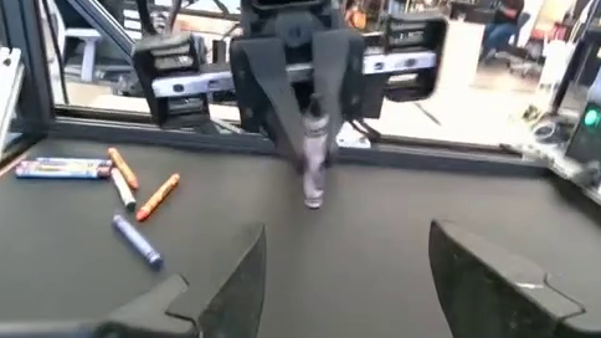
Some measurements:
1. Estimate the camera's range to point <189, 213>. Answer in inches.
It's roughly 16.1 inches from the lens.
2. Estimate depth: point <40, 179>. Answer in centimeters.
It's 43.5 centimeters away.
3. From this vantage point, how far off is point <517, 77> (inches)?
It's about 166.2 inches away.
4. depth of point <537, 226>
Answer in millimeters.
Approximately 459 millimeters.
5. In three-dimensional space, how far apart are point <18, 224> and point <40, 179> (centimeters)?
It's about 8.5 centimeters.
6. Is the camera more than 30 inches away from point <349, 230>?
No.
